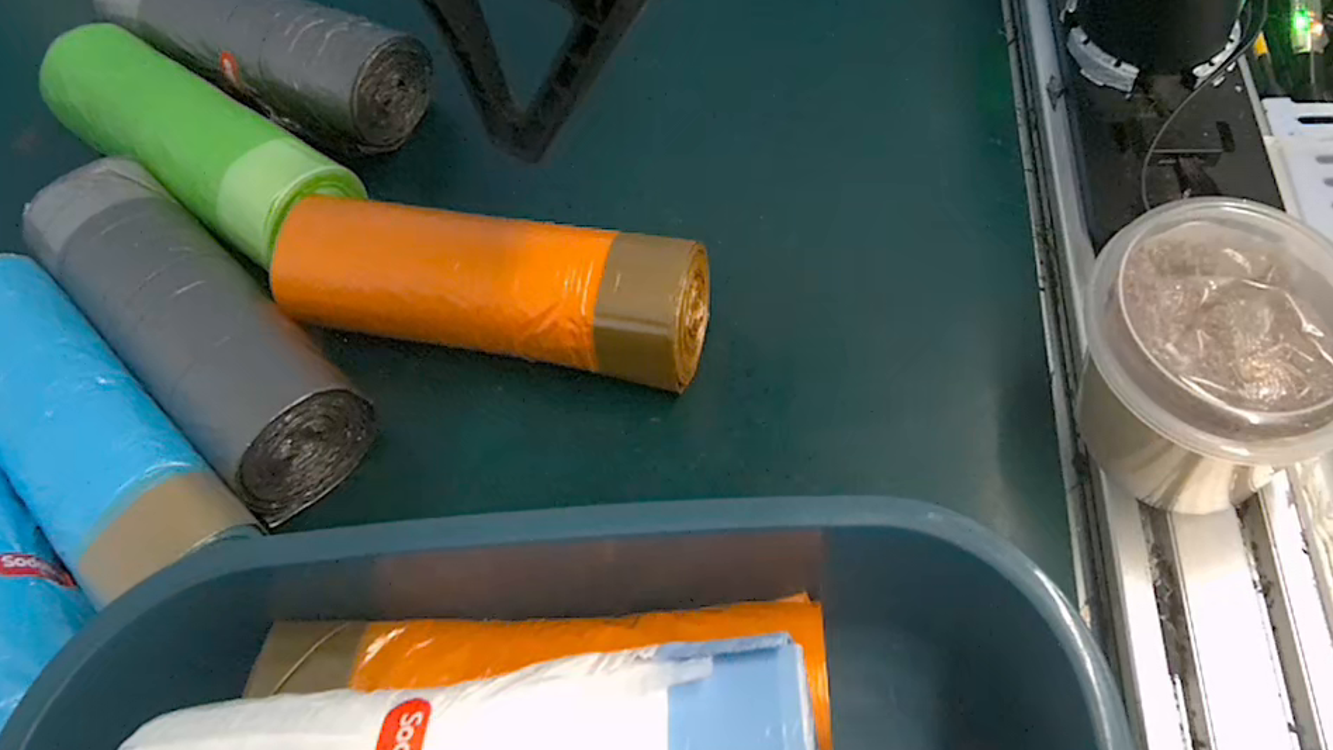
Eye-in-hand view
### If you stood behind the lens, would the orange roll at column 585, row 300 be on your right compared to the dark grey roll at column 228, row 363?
yes

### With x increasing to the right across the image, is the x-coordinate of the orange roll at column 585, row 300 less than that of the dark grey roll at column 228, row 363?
no

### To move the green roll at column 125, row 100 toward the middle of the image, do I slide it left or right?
right

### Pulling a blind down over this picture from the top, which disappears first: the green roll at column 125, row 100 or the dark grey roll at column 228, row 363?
the green roll

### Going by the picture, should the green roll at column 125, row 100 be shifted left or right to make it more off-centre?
left

